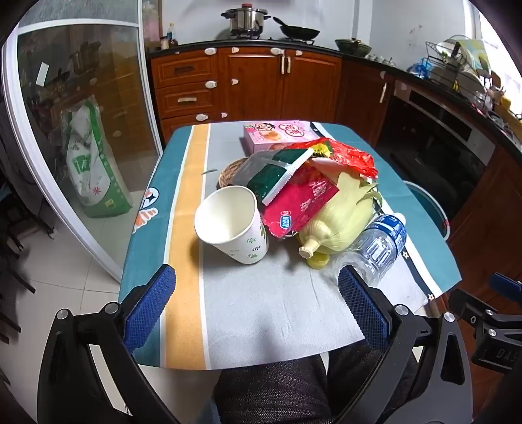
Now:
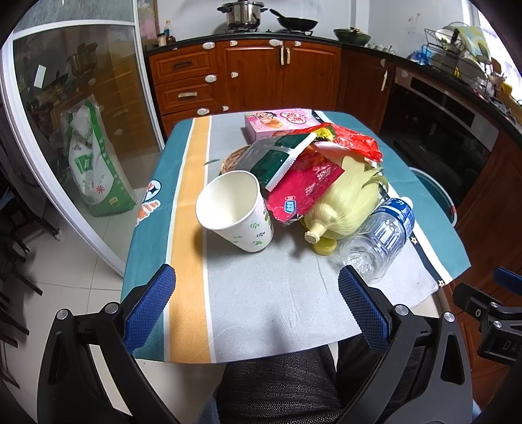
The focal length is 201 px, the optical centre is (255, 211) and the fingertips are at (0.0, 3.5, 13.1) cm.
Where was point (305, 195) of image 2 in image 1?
[300, 211]
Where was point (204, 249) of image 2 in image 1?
[201, 259]
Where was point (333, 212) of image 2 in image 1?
[327, 229]
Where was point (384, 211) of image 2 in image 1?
[377, 228]
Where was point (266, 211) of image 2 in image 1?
[262, 226]
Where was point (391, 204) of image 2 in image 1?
[384, 221]
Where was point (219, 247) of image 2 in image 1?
[215, 259]
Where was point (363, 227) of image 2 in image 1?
[356, 243]
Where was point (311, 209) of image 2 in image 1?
[306, 226]
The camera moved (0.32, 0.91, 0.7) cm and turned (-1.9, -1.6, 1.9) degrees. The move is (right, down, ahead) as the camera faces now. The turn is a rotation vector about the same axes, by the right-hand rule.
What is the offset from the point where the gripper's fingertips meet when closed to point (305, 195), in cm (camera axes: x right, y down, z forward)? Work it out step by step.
In image 1: (300, 211)
Lens distortion: small
Corrected for the turn = (300, 211) rotated by (1.9, 1.6, -1.9) degrees = (306, 203)
Shift in y = 203 - 195 = 8 px, too small to triangulate
Depth: about 23.5 cm
Right of the camera: about 6.0 cm
Down from the camera: about -2.0 cm
Offset = (right, down, depth) - fingertips = (6.0, -2.0, 23.5) - (0.0, 3.5, 13.1) = (6.0, -5.5, 10.4) cm
If I closed now, would that point be between the fingertips? no
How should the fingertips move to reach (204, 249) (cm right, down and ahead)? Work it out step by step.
In image 1: (201, 259)
Lens distortion: small
Corrected for the turn = (201, 259) rotated by (1.9, 1.6, -1.9) degrees = (209, 253)
Shift in x = 209 - 204 = 5 px, too small to triangulate
Depth: about 25.5 cm
Right of the camera: about -6.7 cm
Down from the camera: about 4.9 cm
Offset = (right, down, depth) - fingertips = (-6.7, 4.9, 25.5) - (0.0, 3.5, 13.1) = (-6.7, 1.4, 12.4) cm
If I closed now, would that point be between the fingertips? no
